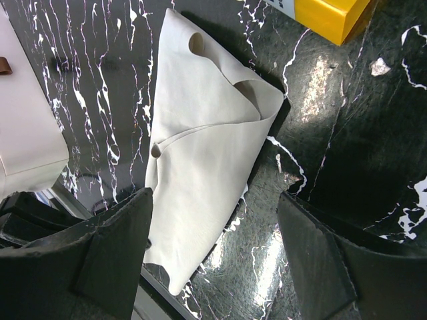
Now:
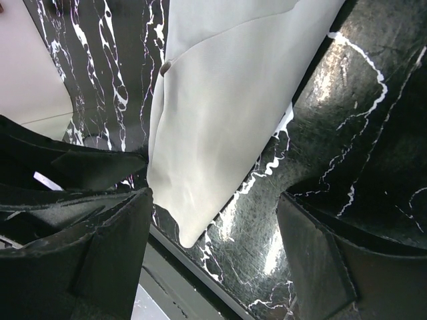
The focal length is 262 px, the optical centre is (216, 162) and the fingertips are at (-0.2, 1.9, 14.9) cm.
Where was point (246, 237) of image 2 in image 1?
[219, 279]
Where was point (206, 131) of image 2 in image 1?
[191, 200]
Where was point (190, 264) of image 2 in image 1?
[173, 302]
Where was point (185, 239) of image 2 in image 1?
[173, 287]
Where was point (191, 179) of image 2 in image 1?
[179, 237]
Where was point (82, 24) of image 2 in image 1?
[82, 91]
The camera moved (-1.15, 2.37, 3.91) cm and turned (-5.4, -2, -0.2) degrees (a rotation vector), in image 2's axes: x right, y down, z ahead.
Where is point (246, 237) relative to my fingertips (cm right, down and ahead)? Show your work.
Match in image 1: (219, 279)
Lens distortion: small
Corrected for the turn = (219, 279) rotated by (5.4, 2, 0.2) degrees = (228, 251)
Parallax in x = 228 - 246 = -18 px
Pixels from centre = 228 - 216 = 12 px
Depth = (focal length · move right - pixels from centre · move ahead) / parallax = (262 · (-1.15) - 12 · 3.91) / (-18) = (-301.3 - 46.92) / (-18) = -348.22 / (-18) = 19.3 cm
Right of the camera = (x - centre x) · depth / focal length = (246 - 216) · 19.3 / 262 = 2.2 cm
Down from the camera = (y - centre y) · depth / focal length = (237 - 162) · 19.3 / 262 = 5.5 cm
From the fingertips = (right, down, depth) - fingertips = (2.2, 5.5, 19.3) - (-0.2, 1.9, 14.9) = (2.4, 3.6, 4.4) cm
Between the fingers? no
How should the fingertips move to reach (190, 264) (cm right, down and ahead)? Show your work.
Match in image 1: (173, 302)
Lens distortion: small
Corrected for the turn = (173, 302) rotated by (5.4, 2, 0.2) degrees = (184, 271)
Parallax in y = 271 - 264 = 7 px, too small to triangulate
Estimated depth ≈ 27.5 cm
Right of the camera = (x - centre x) · depth / focal length = (190 - 216) · 27.5 / 262 = -2.7 cm
Down from the camera = (y - centre y) · depth / focal length = (264 - 162) · 27.5 / 262 = 10.7 cm
From the fingertips = (right, down, depth) - fingertips = (-2.7, 10.7, 27.5) - (-0.2, 1.9, 14.9) = (-2.5, 8.8, 12.6) cm
Between the fingers? no
